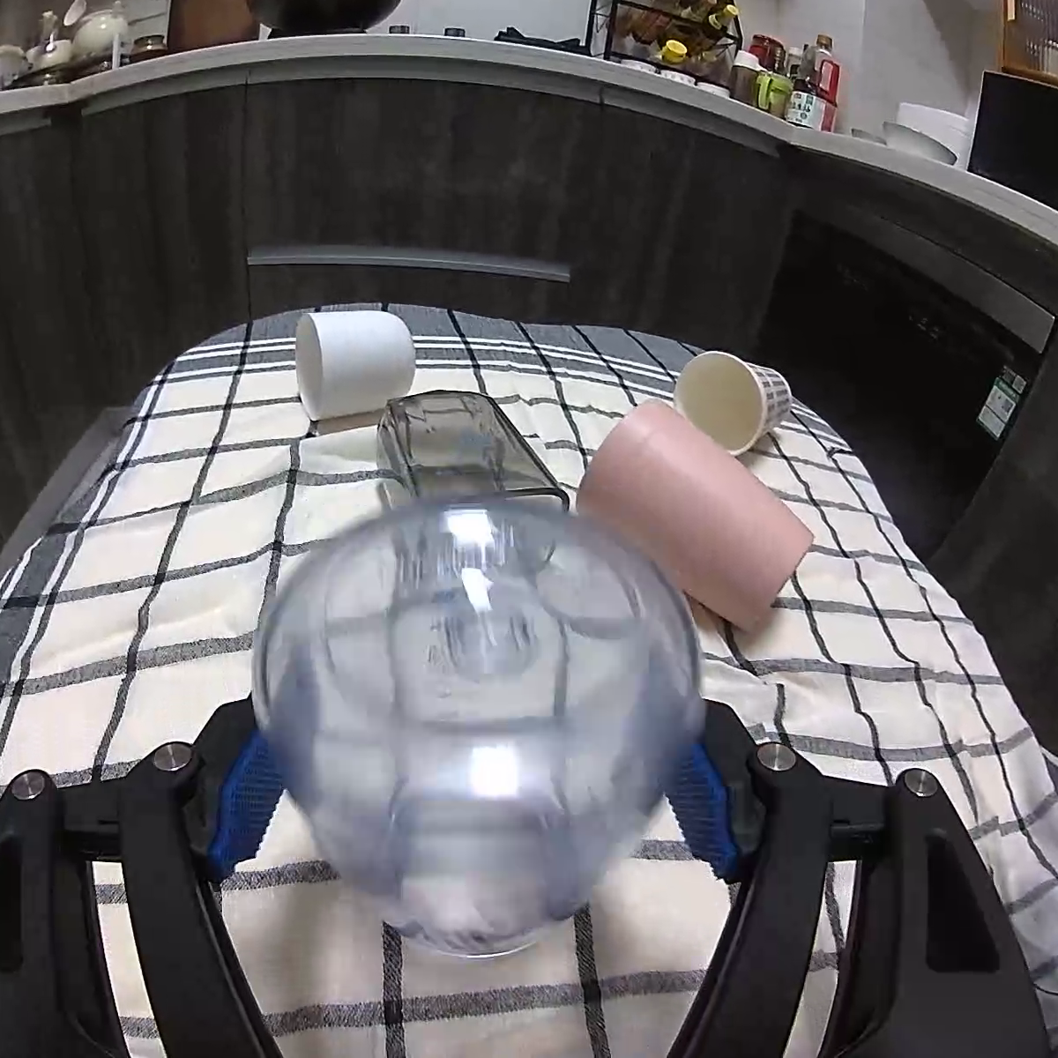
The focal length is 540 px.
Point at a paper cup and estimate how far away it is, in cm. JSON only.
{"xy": [354, 359], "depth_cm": 30.7}
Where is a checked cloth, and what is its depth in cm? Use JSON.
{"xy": [115, 637], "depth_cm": 19.4}
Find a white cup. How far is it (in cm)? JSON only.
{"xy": [732, 398], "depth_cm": 34.2}
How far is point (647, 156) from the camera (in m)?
0.766
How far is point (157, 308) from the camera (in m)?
0.894
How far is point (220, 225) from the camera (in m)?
0.808
